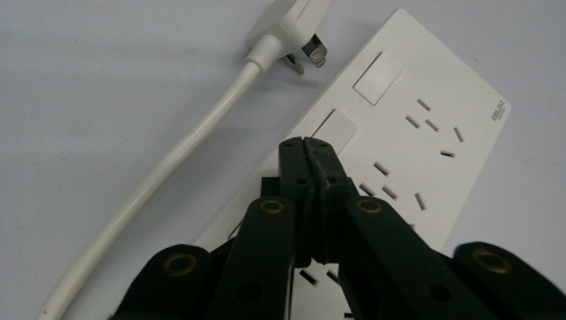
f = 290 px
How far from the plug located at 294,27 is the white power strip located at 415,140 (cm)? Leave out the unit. 7.7
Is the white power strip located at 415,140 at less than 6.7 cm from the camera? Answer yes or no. no
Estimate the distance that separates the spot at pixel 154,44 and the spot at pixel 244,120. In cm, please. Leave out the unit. 5.9
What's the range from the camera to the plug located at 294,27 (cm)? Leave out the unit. 12.6
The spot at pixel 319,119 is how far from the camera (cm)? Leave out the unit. 12.9
